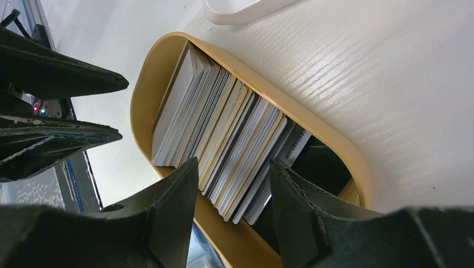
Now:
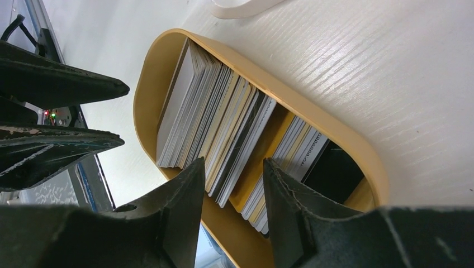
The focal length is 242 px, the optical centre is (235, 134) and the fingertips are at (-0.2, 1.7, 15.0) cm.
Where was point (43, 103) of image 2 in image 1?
[43, 94]
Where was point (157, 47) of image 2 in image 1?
[158, 48]
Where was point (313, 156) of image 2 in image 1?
[296, 155]
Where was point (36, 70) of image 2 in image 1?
[42, 60]
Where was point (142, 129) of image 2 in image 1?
[138, 127]
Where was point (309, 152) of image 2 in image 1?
[291, 150]
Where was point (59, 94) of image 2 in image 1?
[61, 85]
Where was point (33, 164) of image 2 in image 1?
[29, 156]
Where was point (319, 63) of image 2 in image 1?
[305, 70]
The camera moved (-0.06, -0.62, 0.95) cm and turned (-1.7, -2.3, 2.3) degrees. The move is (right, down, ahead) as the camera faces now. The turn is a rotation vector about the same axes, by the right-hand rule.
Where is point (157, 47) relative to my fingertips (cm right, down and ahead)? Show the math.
Match in image 1: (158, 48)
Lens distortion: small
With the camera's turn undone = (158, 48) rotated by (1.7, 2.3, -2.3) degrees = (164, 44)
Disparity in x = 164 − 157 = 7 px, too small to triangulate
Estimated depth ≈ 17.8 cm
Right of the camera = (x − centre x) × depth ÷ focal length = (157 − 235) × 17.8 ÷ 242 = -5.7 cm
Down from the camera = (y − centre y) × depth ÷ focal length = (47 − 134) × 17.8 ÷ 242 = -6.4 cm
From the fingertips = (right, down, depth) − fingertips = (-5.7, -6.4, 17.8) − (-0.2, 1.7, 15.0) = (-5.5, -8.1, 2.8) cm
Is that point where the fingertips would close? no
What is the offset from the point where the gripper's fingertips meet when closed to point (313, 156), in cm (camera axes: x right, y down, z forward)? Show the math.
Match in image 1: (296, 155)
Lens distortion: small
With the camera's turn undone = (296, 155) rotated by (1.7, 2.3, -2.3) degrees = (307, 145)
Disparity in y = 145 − 156 = -11 px
Pixels from centre = 145 − 134 = 11 px
Depth = (focal length × move down − pixels from centre × move ahead) ÷ disparity = (242 × (-0.62) − 11 × 0.95) ÷ (-11) = (-150.04 − 10.45) ÷ (-11) = -160.49 ÷ (-11) = 14.6 cm
Right of the camera = (x − centre x) × depth ÷ focal length = (313 − 235) × 14.6 ÷ 242 = 4.7 cm
Down from the camera = (y − centre y) × depth ÷ focal length = (156 − 134) × 14.6 ÷ 242 = 1.3 cm
From the fingertips = (right, down, depth) − fingertips = (4.7, 1.3, 14.6) − (-0.2, 1.7, 15.0) = (4.9, -0.4, -0.4) cm
Is that point where the fingertips would close? maybe
